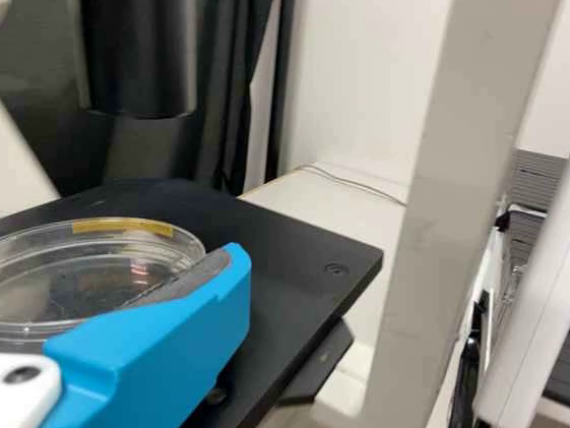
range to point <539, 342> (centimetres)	17.5
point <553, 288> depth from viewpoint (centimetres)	17.2
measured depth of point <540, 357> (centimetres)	17.6
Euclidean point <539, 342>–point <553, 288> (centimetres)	2.1
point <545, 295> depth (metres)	0.173
